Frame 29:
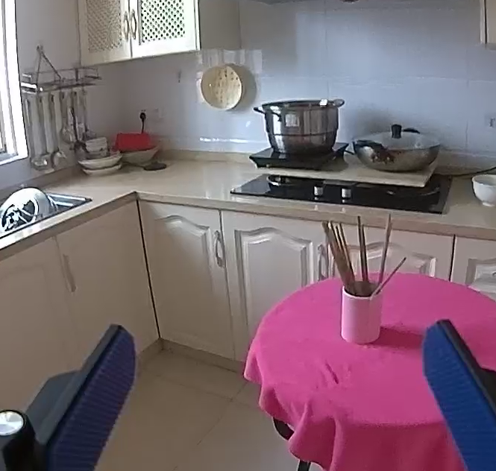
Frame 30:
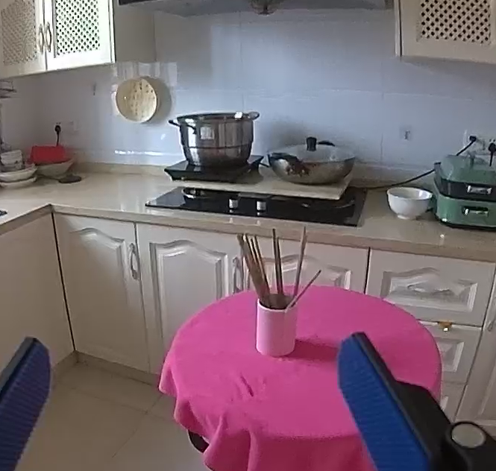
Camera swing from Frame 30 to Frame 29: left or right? Left.
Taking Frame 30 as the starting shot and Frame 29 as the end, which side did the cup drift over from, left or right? Left.
